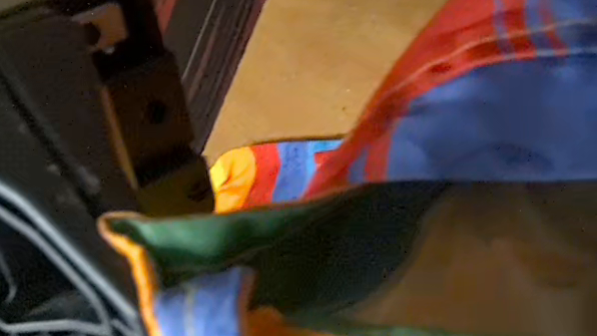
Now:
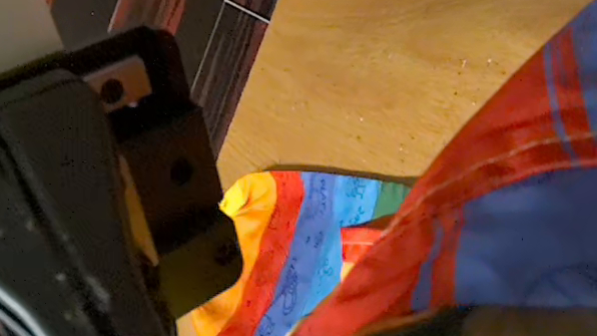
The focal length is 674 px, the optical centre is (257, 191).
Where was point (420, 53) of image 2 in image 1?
[406, 25]
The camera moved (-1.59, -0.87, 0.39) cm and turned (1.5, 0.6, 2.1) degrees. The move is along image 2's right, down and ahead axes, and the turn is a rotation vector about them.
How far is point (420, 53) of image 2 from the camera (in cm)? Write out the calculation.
Match in image 1: (406, 25)
Lens distortion: small, but non-square pixels can throw off triangulation
Depth by eye ≈ 40.2 cm
